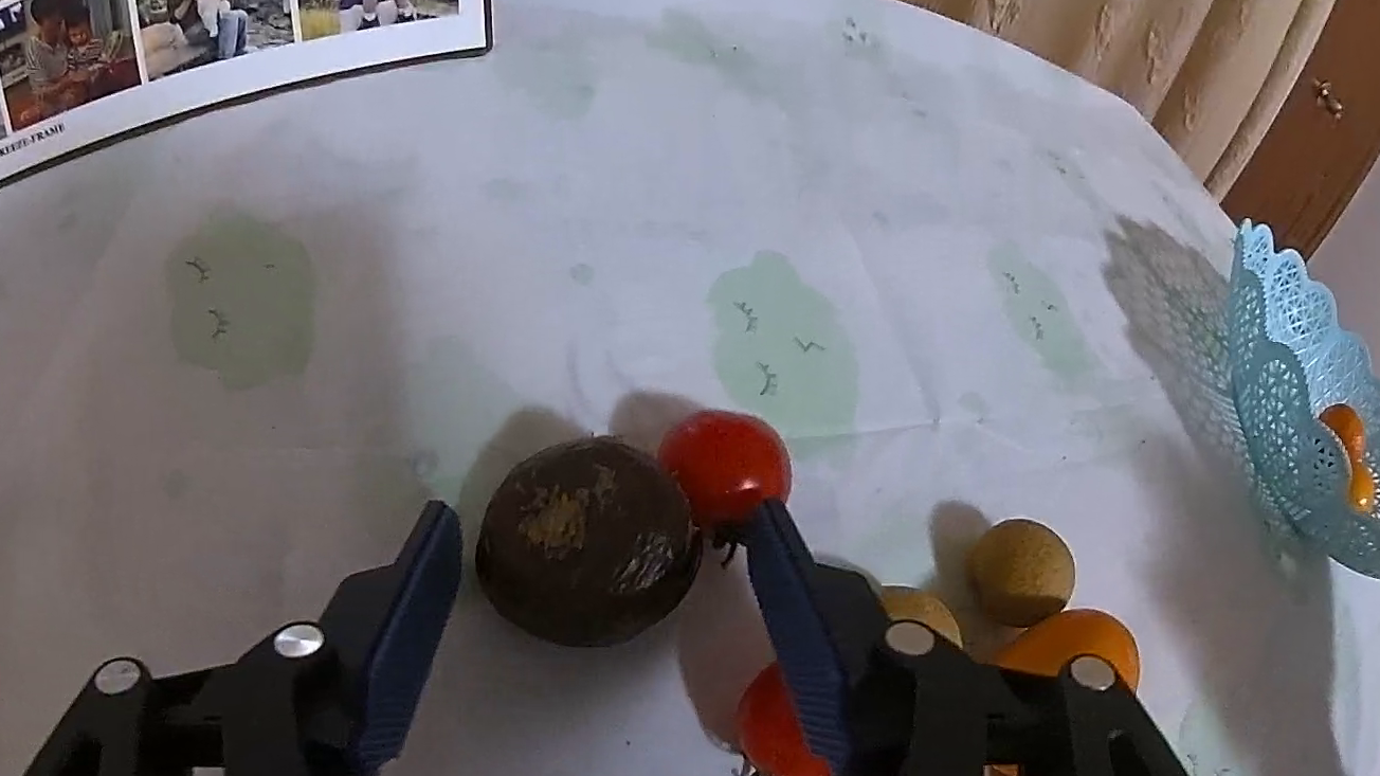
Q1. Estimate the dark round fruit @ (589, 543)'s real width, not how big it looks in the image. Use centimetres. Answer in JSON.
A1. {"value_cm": 4.1}

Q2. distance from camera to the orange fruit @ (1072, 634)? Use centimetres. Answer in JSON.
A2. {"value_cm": 10.4}

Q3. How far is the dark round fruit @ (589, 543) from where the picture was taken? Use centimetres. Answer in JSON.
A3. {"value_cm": 11.2}

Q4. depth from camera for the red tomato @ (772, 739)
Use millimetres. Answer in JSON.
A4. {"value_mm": 98}

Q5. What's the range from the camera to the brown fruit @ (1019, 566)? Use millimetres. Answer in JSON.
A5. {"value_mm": 125}

